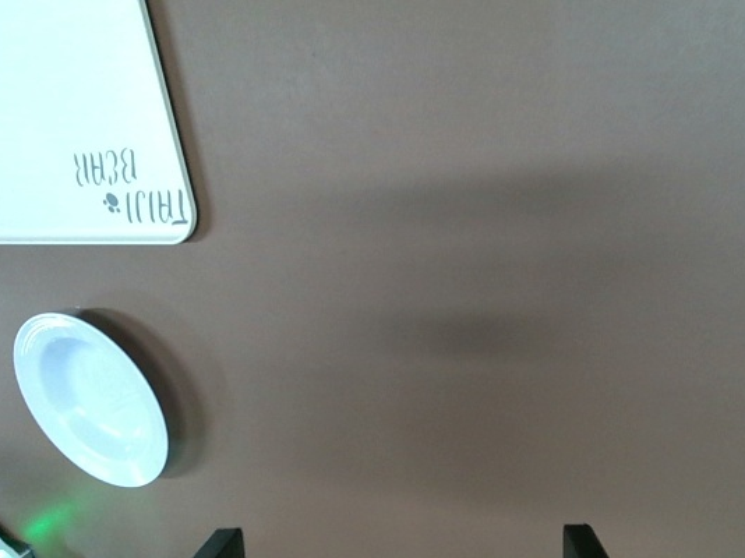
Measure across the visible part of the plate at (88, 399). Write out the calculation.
Real span ≈ 22.0 cm
Edge pixels: (20, 329), (161, 470)
Apparent span = √((161 - 20)² + (470 - 329)²) = 199 px
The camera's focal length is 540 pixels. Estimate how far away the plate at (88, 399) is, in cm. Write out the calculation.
Distance = focal length × real span / apparent span = 540 × 22.0 / 199 = 59.7 cm
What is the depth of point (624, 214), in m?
0.357
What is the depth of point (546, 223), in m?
0.378
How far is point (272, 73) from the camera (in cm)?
40.7
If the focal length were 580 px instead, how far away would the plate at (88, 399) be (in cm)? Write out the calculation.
Distance = focal length × real span / apparent span = 580 × 22.0 / 199 = 64.1 cm
